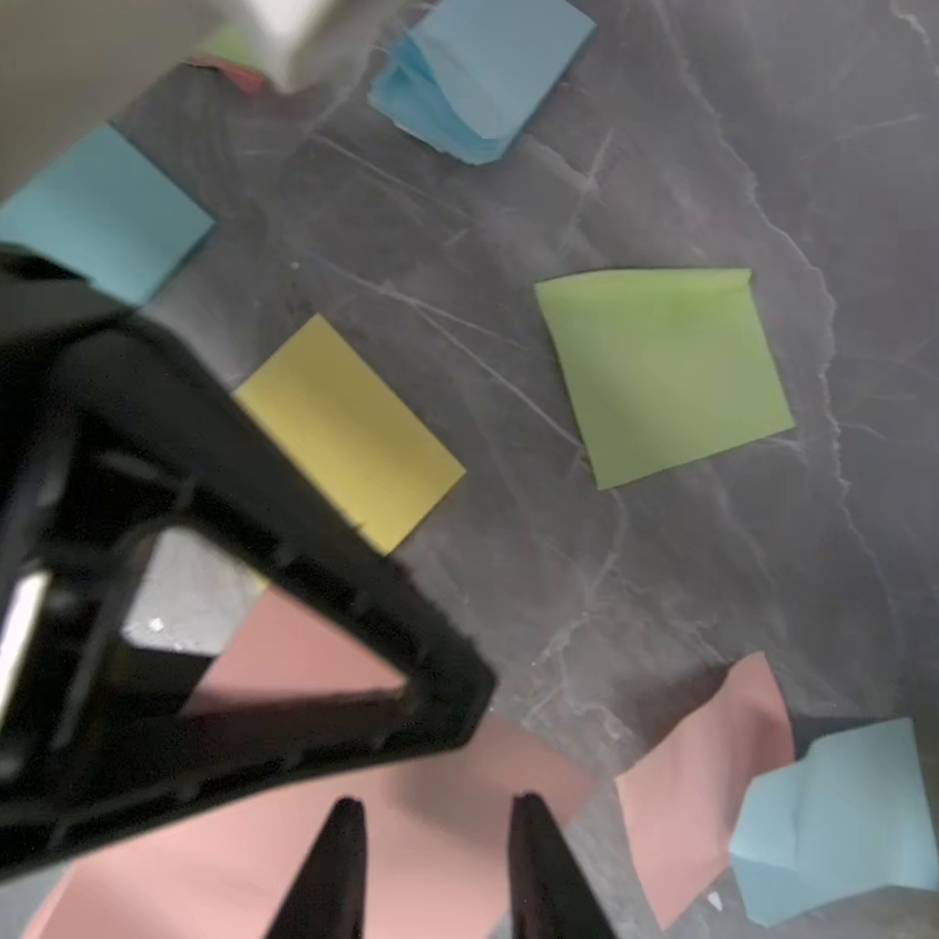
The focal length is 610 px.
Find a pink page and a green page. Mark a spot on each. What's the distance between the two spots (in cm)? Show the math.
Pink page: pixel (680, 789), depth ~ 19.2 cm
Green page: pixel (662, 347), depth ~ 21.7 cm
Difference in the image plane ~ 13.5 cm
Depth difference = 21.7 - 19.2 = 2.5 cm
Distance = sqrt(difference in the image plane**2 + depth difference**2) = sqrt(13.5**2 + 2.5**2) = 13.7 cm
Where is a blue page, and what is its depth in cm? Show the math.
Position in the image: (475, 63)
Opposite edges: (421, 20), (538, 103)
Apparent span = sqrt((538 - 421)**2 + (103 - 20)**2) = 143 px
True span ~ 5.3 cm
Depth = focal length * true span / apparent span = 610 * 5.3 / 143 = 22.6 cm
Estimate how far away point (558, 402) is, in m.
0.220
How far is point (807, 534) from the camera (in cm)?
21.5
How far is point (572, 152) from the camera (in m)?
0.227
